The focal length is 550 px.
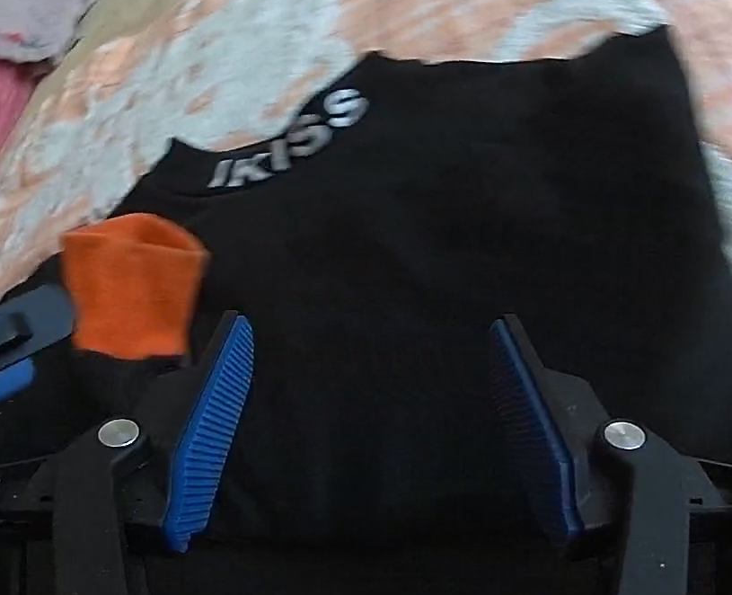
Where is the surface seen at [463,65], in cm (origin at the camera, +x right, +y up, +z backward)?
(4.6, 10.7, -23.7)

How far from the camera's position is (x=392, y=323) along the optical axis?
200 mm

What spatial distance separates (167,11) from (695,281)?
23.57 inches

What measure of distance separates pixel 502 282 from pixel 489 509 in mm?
76

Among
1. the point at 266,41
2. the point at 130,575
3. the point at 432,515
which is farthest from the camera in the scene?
the point at 266,41

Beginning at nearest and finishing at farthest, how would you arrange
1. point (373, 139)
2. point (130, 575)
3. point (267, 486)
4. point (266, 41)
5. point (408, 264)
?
point (130, 575) < point (267, 486) < point (408, 264) < point (373, 139) < point (266, 41)

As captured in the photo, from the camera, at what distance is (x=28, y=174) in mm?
473

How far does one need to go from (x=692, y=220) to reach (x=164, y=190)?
0.265m

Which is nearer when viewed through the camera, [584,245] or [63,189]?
[584,245]

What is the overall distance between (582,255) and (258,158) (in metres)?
0.176

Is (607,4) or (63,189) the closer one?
(607,4)

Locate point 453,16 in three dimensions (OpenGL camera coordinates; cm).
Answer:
(5.0, 15.7, -28.1)

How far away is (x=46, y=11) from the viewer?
0.697 metres

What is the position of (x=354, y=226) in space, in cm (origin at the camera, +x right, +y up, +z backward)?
(-0.5, 2.9, -22.6)

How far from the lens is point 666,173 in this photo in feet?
0.508

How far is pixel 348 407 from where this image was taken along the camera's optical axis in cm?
19.1

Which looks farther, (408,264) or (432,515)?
(408,264)

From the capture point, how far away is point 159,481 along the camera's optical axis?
7.6 cm

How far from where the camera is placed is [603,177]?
0.575 feet

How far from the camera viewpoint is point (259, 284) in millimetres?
236

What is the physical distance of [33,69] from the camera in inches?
26.84

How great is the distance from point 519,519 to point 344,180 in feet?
0.525
